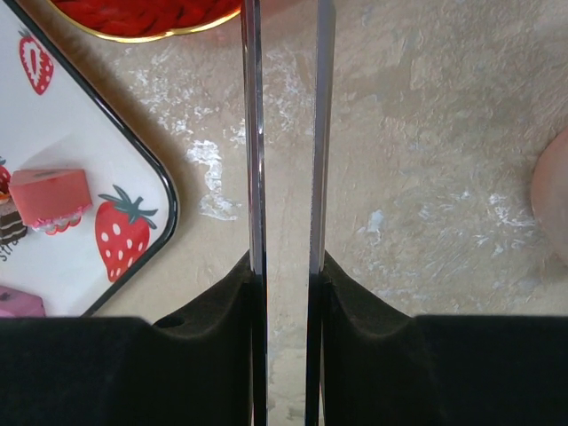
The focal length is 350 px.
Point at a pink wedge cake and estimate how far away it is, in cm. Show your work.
Location: (50, 199)
Edge pixels: (50, 169), (50, 227)
Size in pixels = 227 - 169 = 58 px
Real size ≈ 4.5 cm
Distance = focal length × real size / size in pixels = 350 × 4.5 / 58 = 27.2 cm
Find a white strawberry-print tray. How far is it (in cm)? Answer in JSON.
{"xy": [58, 124], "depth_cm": 26.3}
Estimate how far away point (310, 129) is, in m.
0.212
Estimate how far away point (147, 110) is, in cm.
24.0
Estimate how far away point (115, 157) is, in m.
0.258
